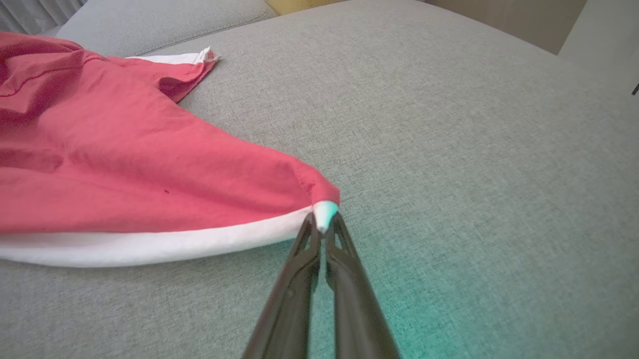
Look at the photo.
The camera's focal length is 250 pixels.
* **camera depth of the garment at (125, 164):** 13 centimetres
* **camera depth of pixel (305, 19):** 30 centimetres
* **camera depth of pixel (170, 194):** 13 centimetres
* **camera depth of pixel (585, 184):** 13 centimetres
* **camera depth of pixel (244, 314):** 11 centimetres
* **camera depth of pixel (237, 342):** 11 centimetres
